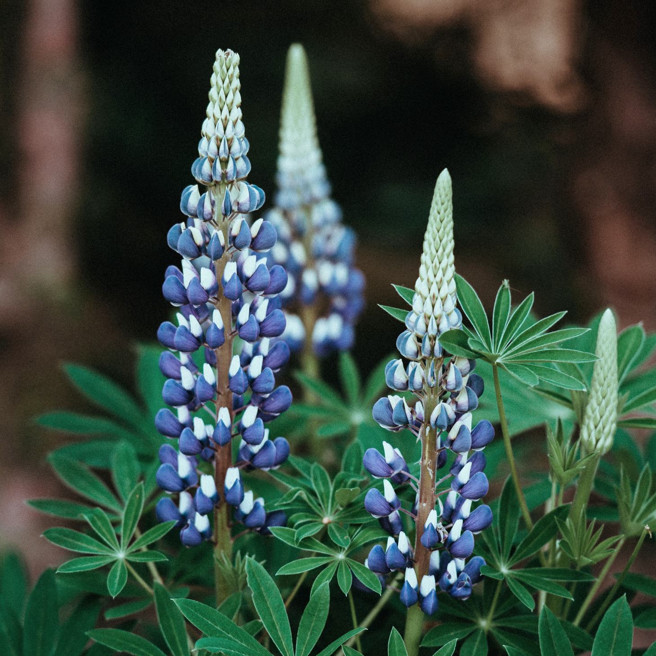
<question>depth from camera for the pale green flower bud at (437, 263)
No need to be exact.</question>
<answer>approx. 17in</answer>
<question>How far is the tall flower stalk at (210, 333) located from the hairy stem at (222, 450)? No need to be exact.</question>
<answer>approx. 2in</answer>
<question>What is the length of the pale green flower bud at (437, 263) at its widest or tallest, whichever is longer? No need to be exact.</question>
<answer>approx. 3in</answer>
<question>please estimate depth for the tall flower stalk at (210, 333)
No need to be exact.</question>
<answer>approx. 18in</answer>
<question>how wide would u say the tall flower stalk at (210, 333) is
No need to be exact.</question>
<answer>approx. 2in</answer>
